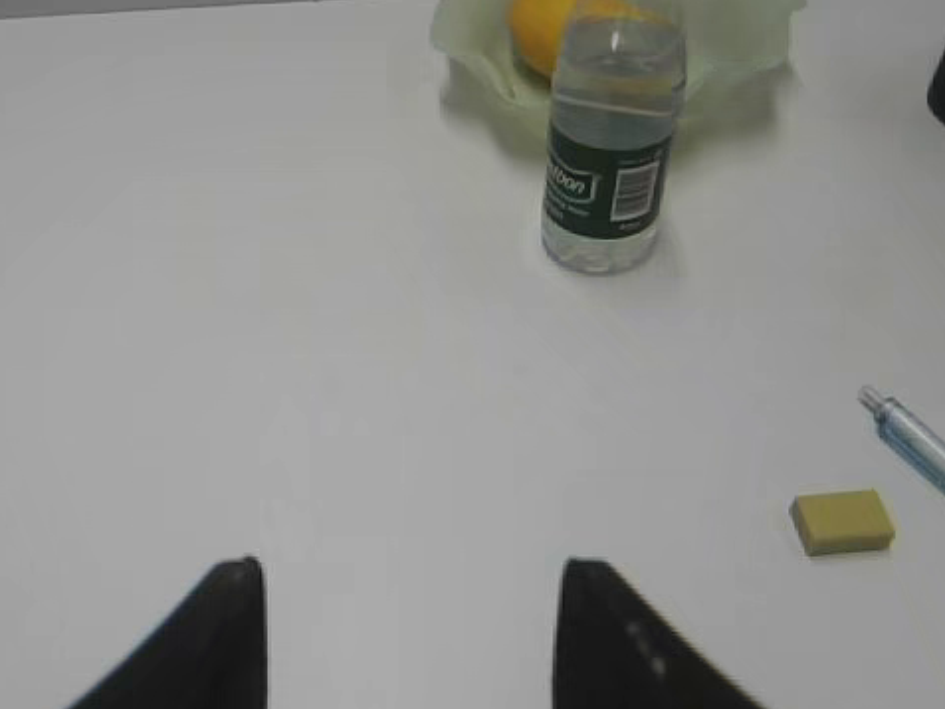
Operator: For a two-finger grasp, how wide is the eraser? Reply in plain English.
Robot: About 2.5 cm, judging by the image.
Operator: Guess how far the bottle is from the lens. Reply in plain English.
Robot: I'd estimate 43.7 cm.
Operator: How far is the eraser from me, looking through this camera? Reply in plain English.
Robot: I'd say 38.2 cm.
